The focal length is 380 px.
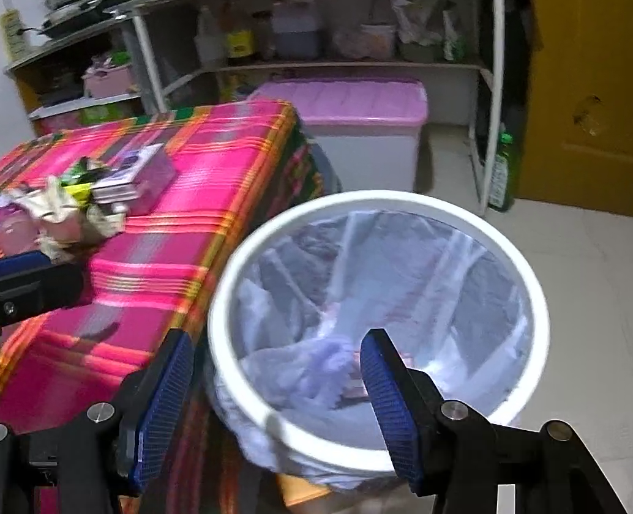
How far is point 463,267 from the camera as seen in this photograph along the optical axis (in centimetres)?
32.2

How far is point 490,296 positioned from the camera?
0.30m

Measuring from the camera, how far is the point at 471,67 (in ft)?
3.30

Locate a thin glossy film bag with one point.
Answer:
[399, 274]

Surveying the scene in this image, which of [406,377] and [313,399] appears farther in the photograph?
[313,399]

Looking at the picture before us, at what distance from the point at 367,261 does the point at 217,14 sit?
3.865ft

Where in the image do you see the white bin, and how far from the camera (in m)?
[537, 298], 0.240 m

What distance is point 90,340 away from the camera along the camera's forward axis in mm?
207

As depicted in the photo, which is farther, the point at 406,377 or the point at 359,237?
the point at 359,237

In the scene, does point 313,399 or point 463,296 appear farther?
point 463,296

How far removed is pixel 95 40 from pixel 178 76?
38.4cm

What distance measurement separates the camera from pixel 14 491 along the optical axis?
1.70 inches

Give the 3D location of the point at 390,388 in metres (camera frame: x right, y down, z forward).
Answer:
(0.020, 0.035, 0.096)

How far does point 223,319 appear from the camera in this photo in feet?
0.81

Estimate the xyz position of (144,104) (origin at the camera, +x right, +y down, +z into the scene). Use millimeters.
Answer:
(-537, -487, 1037)

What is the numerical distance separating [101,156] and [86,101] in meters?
0.96

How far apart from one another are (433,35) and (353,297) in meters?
0.98

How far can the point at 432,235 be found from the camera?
0.34m

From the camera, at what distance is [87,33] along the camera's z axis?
88.4cm
